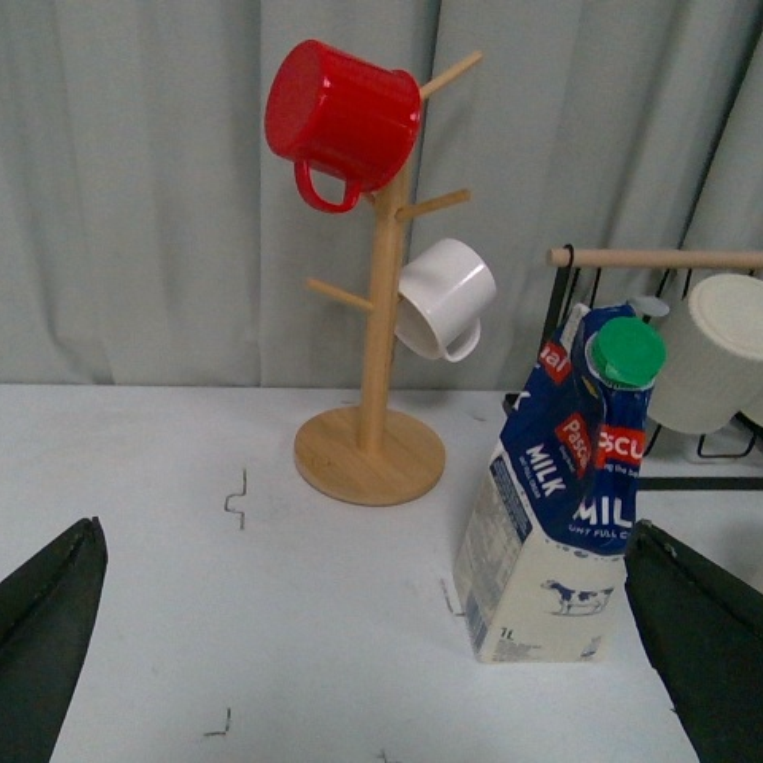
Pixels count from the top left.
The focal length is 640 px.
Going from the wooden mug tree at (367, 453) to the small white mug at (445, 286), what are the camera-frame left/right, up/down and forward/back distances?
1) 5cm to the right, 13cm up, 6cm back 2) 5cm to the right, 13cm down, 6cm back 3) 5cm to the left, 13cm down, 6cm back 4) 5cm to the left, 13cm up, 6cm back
1
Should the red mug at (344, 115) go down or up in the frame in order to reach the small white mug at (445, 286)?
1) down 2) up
1
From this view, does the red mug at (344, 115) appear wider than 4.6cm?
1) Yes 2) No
1
